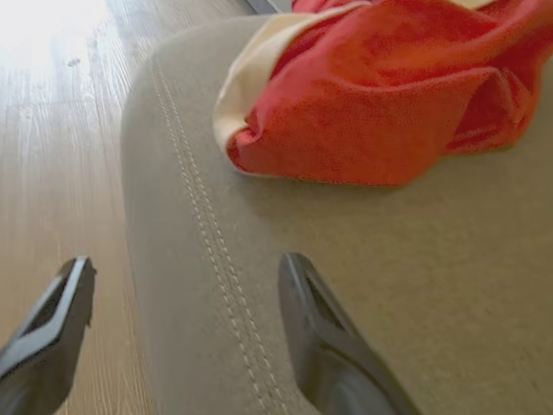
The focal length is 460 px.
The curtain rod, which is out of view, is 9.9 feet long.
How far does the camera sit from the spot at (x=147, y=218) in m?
0.315 m

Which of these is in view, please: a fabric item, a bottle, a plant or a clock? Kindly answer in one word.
Fabric

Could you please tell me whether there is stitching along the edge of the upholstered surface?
Yes, there is stitching along its edge.

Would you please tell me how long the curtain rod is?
The curtain rod is 9.9 feet long.

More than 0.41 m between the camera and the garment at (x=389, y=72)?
no

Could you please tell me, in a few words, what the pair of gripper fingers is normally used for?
Grasping and holding objects.

